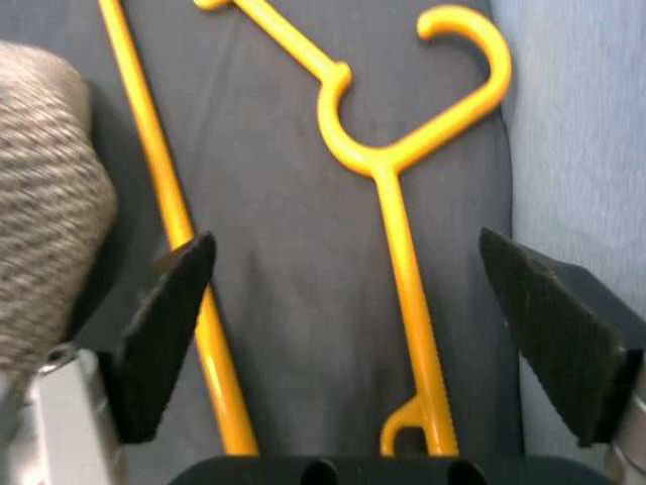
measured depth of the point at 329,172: 0.168m.
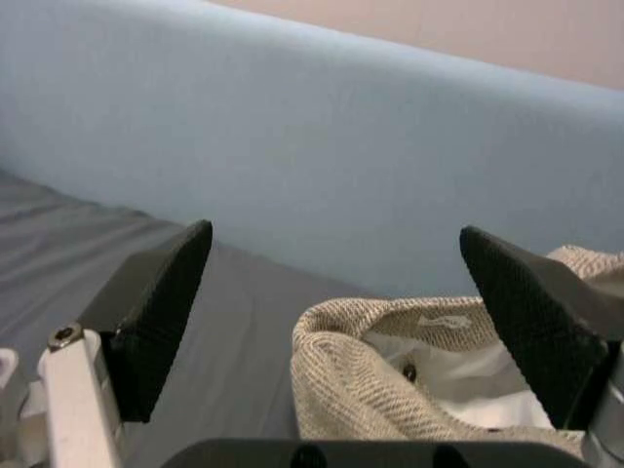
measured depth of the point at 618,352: 0.071m.
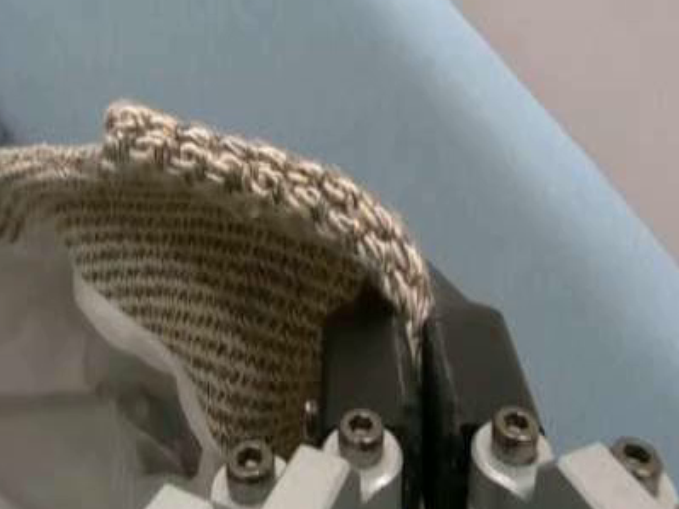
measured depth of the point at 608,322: 0.431m.
